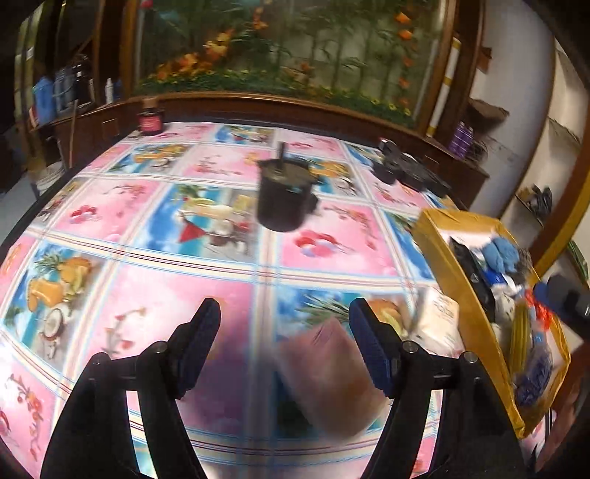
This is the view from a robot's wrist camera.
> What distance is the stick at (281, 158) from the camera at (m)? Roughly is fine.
It's about 0.20 meters away.
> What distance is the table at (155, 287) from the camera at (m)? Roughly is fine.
It's about 0.17 meters away.
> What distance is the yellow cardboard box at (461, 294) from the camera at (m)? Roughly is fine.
It's about 0.18 meters away.
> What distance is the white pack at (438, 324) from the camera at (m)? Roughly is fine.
It's about 0.16 meters away.
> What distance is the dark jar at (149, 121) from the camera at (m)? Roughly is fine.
It's about 0.39 meters away.
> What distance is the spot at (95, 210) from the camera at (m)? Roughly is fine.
It's about 0.22 meters away.
